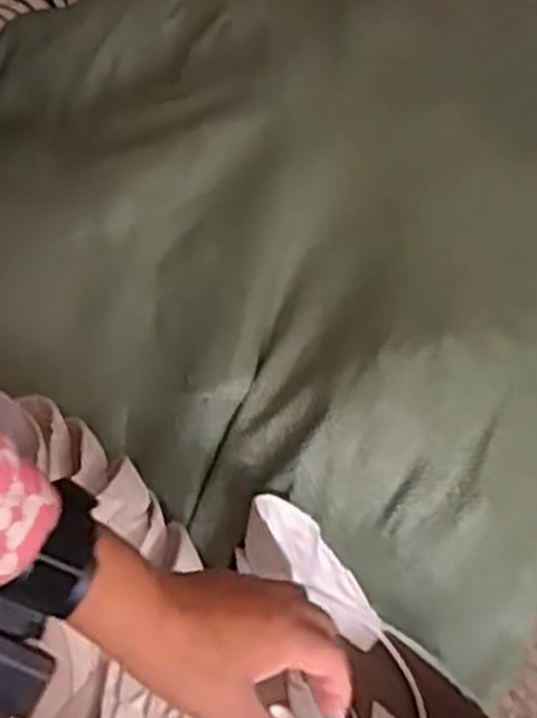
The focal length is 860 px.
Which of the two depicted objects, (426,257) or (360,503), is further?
(426,257)

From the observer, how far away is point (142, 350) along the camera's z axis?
686 millimetres

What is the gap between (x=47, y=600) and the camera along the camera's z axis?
1.244 feet

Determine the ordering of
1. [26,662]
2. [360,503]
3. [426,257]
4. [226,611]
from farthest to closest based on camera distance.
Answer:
[426,257] > [360,503] > [226,611] > [26,662]

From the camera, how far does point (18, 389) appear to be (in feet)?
2.21

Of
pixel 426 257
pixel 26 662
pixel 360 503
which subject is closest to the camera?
pixel 26 662

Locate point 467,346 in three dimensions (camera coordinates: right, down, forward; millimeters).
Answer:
(138, -12, 643)

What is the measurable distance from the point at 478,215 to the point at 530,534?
0.26 m

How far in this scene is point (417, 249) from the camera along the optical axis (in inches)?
28.18

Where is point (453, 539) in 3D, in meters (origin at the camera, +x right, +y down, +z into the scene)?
(0.126, 0.123, 0.656)

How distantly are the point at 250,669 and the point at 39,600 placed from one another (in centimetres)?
11.1

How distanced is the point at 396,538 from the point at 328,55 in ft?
1.41

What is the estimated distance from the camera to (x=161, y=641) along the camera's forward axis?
0.41 m

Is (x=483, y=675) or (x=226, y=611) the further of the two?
(x=483, y=675)

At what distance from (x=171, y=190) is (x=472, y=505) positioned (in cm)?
33.6

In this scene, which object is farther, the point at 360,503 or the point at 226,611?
the point at 360,503

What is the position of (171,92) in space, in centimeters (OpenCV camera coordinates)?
(-9.2, -25.7, 80.0)

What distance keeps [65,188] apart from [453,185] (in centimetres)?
33.2

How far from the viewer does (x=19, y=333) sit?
2.256 feet

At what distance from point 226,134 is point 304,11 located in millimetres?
172

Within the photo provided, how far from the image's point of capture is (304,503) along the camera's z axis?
0.64m

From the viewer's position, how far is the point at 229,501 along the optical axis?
66.3cm

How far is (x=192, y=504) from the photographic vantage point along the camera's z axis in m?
0.67
